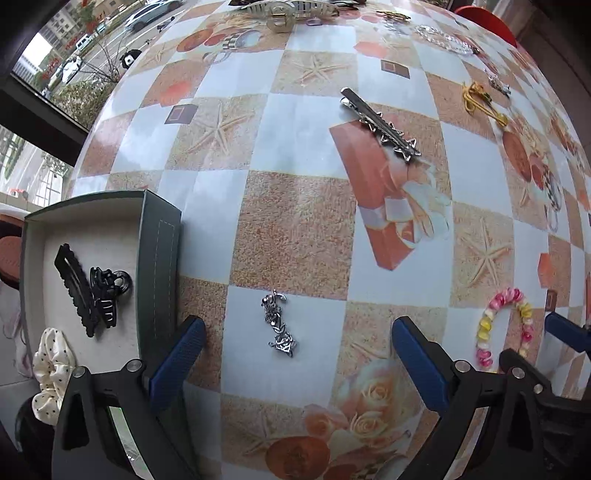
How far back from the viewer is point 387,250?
4.61 inches

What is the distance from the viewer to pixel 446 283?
11.3cm

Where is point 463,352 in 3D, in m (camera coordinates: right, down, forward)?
(0.105, 0.064, 0.106)

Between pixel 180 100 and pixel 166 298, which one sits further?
pixel 180 100

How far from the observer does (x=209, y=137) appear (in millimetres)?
131

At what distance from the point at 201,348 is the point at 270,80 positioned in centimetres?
18.6

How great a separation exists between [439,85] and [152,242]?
24.3 cm

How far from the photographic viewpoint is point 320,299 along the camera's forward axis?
11.6 cm

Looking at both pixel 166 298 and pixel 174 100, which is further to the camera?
pixel 174 100

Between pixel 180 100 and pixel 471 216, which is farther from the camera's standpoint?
pixel 180 100

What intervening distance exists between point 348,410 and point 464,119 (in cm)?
22.7

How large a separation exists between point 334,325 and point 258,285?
0.046m

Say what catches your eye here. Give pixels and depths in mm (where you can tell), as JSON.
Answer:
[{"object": "black flat clip", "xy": [74, 284]}, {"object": "grey tray", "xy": [159, 259], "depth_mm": 100}, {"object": "dotted white scrunchie", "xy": [52, 366]}, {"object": "silver hair clip", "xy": [381, 126], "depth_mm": 121}]

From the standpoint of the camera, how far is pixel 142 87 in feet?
0.470

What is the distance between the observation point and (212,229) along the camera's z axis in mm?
123

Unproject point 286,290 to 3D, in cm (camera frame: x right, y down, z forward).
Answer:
(-0.6, 2.0, 11.7)

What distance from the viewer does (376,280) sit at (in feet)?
0.379

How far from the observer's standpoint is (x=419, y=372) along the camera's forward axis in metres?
0.075
